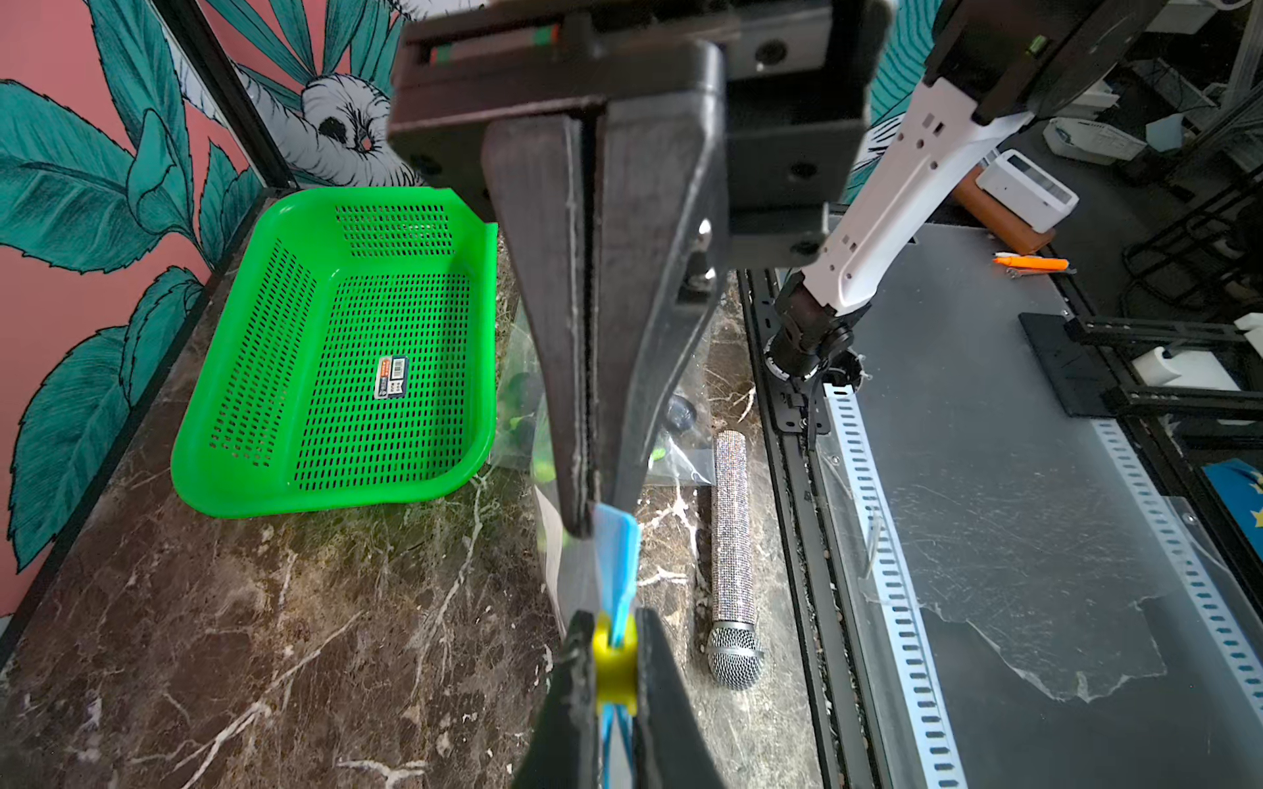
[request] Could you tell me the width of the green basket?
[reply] 269 mm
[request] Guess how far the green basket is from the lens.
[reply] 602 mm
